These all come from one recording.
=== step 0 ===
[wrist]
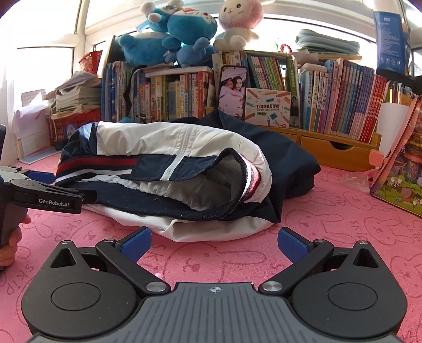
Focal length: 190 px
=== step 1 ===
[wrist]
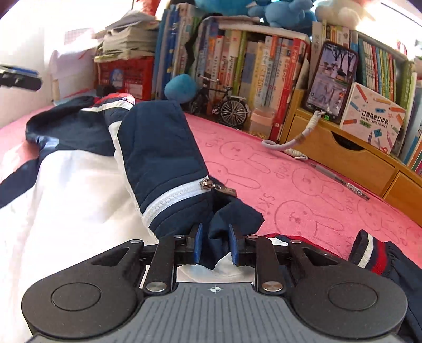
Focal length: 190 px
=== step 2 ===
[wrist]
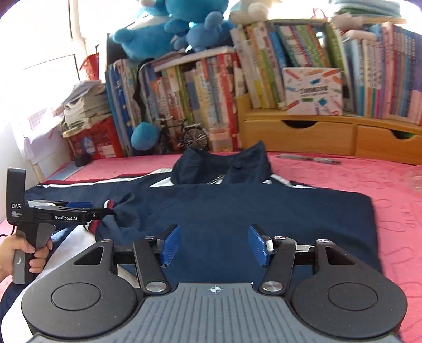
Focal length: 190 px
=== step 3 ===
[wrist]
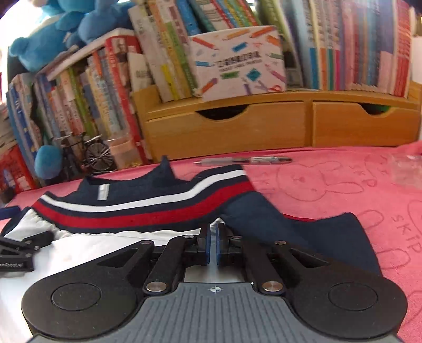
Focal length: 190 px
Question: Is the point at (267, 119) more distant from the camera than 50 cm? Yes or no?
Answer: No.

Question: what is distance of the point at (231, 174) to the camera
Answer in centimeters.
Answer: The depth is 18.4 cm.

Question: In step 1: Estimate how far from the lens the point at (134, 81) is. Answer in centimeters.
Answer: 50.0 cm from the camera.

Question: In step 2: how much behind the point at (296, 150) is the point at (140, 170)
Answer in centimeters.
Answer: by 8.1 cm

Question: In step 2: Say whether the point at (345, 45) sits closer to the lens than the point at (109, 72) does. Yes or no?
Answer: Yes.

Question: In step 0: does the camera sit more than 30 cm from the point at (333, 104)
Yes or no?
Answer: Yes.

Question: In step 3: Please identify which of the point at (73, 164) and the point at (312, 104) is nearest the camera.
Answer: The point at (312, 104), it seems.

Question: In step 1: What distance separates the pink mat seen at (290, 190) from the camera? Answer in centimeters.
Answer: Roughly 28.4 cm.

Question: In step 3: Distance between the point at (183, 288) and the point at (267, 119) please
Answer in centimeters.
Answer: 24.6 cm or so.

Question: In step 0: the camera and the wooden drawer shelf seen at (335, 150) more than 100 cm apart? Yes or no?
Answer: No.

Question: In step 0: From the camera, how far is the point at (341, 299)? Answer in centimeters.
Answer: The point at (341, 299) sits about 4.3 cm away.

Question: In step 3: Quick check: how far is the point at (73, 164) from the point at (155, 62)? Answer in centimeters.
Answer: ~27.4 cm

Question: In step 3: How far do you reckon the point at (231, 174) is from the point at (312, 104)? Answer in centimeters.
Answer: They're about 16.5 cm apart.

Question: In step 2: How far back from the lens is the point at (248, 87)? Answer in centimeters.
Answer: 42.9 cm.

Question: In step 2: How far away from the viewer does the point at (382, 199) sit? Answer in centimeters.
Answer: About 23.2 cm from the camera.

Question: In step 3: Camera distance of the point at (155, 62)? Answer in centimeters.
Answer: Depth: 28.8 cm.

